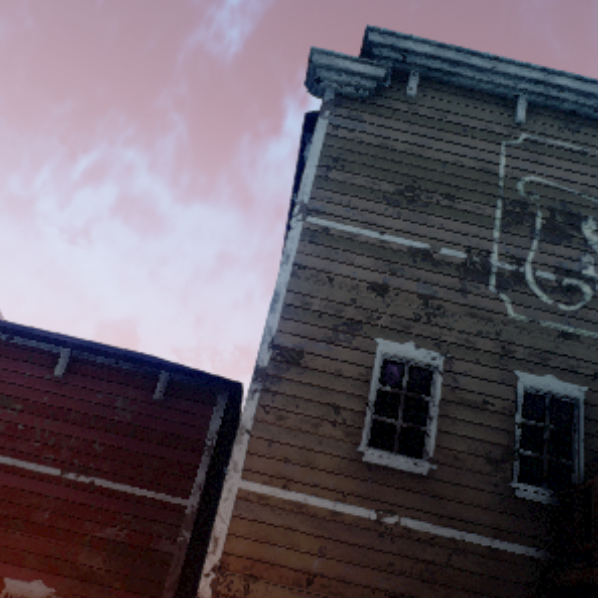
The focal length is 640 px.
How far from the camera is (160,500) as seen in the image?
34.6 feet

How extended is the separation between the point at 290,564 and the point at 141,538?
365cm

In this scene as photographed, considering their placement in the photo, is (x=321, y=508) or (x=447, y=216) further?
(x=447, y=216)

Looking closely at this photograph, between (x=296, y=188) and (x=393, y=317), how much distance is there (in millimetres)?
4369

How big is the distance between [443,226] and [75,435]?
6.96 m

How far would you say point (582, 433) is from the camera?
341 inches

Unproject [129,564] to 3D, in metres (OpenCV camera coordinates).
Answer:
(-2.65, 4.16, 10.07)

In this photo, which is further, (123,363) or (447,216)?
(123,363)

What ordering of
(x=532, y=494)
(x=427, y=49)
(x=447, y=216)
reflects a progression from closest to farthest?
(x=532, y=494)
(x=447, y=216)
(x=427, y=49)

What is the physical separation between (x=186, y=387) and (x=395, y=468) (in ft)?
15.0

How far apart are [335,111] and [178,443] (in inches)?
243

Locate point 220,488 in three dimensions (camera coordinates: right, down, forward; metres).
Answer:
(-2.09, 5.01, 17.03)

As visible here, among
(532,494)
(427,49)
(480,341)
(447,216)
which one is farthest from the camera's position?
(427,49)

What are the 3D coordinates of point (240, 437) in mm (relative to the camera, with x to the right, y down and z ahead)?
(-745, 1766, 8178)

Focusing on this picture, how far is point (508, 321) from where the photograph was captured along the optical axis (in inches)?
368

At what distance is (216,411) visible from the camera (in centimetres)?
1125

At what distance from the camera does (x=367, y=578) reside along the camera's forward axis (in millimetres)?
7638

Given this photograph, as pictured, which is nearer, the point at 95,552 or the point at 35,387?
the point at 95,552

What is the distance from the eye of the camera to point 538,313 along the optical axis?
945 centimetres

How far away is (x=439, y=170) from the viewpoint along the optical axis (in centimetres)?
1039

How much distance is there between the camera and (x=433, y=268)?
957 centimetres

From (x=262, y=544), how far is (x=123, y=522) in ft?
11.9

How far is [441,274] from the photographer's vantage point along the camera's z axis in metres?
9.56
